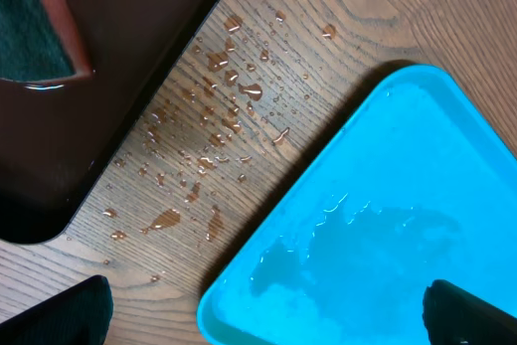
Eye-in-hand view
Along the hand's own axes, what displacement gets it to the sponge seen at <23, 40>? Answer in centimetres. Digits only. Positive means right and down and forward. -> [-12.5, -6.4, 10.7]
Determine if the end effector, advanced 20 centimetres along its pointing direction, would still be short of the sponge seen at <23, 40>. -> nope
